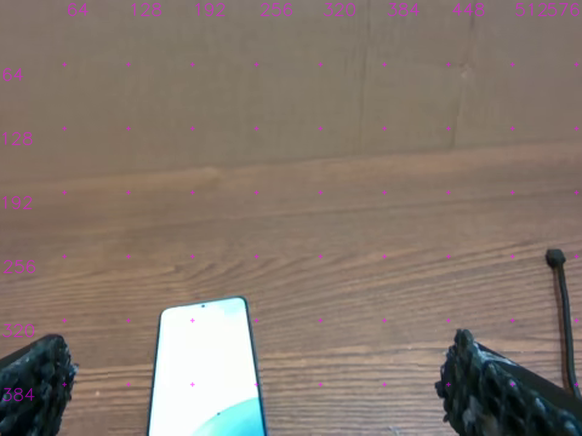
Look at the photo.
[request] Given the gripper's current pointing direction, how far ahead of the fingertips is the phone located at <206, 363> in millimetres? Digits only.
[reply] 141
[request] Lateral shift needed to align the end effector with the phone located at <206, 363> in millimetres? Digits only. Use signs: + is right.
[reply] -41
